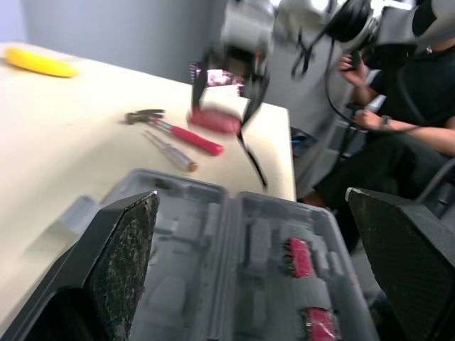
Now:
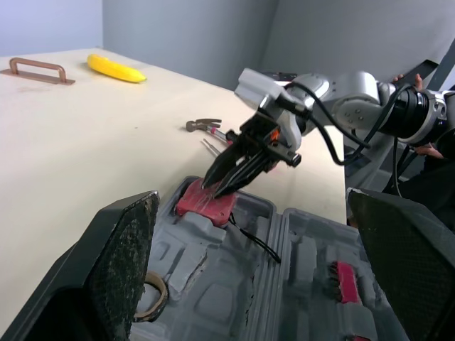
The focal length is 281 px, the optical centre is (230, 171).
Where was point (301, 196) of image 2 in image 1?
[251, 179]
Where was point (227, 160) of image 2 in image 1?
moved
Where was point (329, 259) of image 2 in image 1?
[283, 237]
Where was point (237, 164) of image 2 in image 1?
moved
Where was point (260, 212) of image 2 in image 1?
[212, 199]
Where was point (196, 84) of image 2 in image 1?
[136, 75]
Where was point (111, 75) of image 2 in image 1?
[36, 70]
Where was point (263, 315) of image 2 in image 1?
[220, 301]
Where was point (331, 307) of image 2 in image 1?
[287, 283]
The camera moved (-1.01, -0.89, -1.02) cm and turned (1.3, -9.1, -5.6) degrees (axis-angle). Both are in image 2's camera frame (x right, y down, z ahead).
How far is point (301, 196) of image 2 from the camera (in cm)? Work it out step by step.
Match in image 1: (251, 179)
Lens distortion: small
With the camera's turn undone = (251, 179) rotated by (-1.3, 9.1, 5.6) degrees = (296, 190)
Shift in y = 190 − 196 = -6 px, too small to triangulate
Estimated depth ≈ 38.7 cm
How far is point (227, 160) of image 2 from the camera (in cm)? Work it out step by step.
Match in image 1: it moved, so can't triangulate
Estimated depth ≈ 30.5 cm
